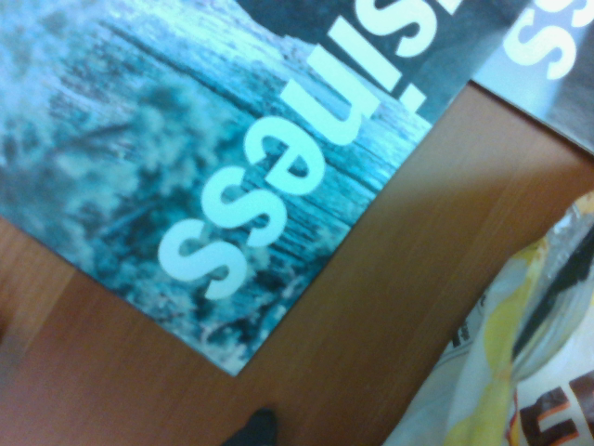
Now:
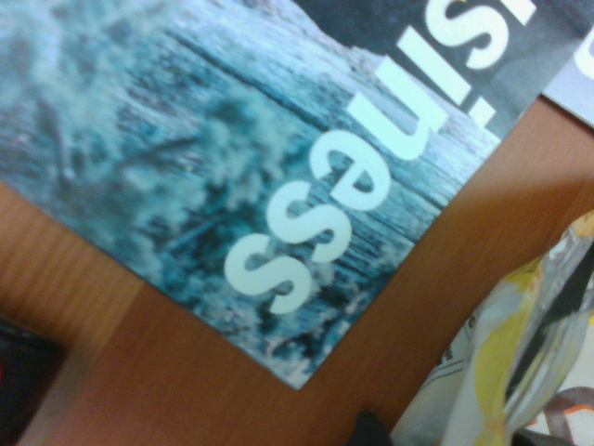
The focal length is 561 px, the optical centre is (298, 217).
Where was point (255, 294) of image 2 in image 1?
[190, 279]
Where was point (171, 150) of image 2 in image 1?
[103, 136]
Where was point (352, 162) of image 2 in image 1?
[286, 147]
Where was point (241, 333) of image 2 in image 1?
[176, 319]
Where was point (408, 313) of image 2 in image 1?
[347, 297]
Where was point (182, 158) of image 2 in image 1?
[114, 144]
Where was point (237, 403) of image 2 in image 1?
[176, 389]
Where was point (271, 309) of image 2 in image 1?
[206, 295]
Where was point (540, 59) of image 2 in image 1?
[469, 48]
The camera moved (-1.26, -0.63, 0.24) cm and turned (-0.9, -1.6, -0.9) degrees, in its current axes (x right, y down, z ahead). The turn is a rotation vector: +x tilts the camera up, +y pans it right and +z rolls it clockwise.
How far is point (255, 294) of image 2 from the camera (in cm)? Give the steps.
Match in image 1: (190, 279)
Lens distortion: small
Without the rotation = (190, 279) rotated by (0.9, 1.6, 0.9) degrees = (205, 268)
Disparity in x = 205 - 255 = -50 px
Pixels from centre = 205 - 298 = -93 px
Depth = (focal length * move right - pixels from centre * move ahead) / disparity = (561 * (-1.26) - (-93) * 0.24) / (-50) = (-706.86 - (-22.32)) / (-50) = -684.54 / (-50) = 13.7 cm
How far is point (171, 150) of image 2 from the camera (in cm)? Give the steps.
Match in image 1: (103, 136)
Lens distortion: small
Without the rotation = (103, 136) rotated by (0.9, 1.6, 0.9) degrees = (121, 125)
Disparity in x = 121 - 171 = -50 px
Pixels from centre = 121 - 298 = -177 px
Depth = (focal length * move right - pixels from centre * move ahead) / disparity = (561 * (-1.26) - (-177) * 0.24) / (-50) = (-706.86 - (-42.48)) / (-50) = -664.38 / (-50) = 13.3 cm
